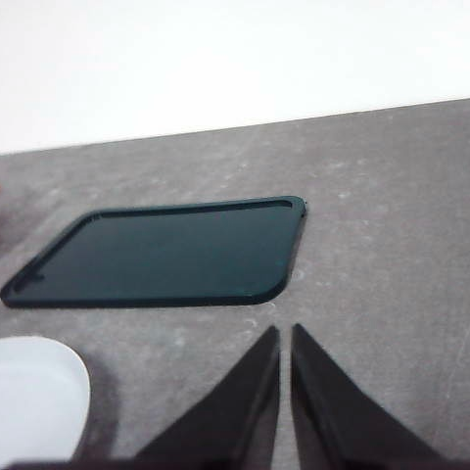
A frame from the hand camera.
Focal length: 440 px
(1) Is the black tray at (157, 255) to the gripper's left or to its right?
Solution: left
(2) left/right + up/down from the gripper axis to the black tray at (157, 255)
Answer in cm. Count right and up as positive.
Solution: [-12.0, -9.9]
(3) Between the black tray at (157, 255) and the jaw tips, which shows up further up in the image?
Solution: the black tray at (157, 255)
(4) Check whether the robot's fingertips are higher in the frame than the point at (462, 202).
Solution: no
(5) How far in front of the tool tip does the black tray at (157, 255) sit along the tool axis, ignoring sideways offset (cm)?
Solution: 28.1
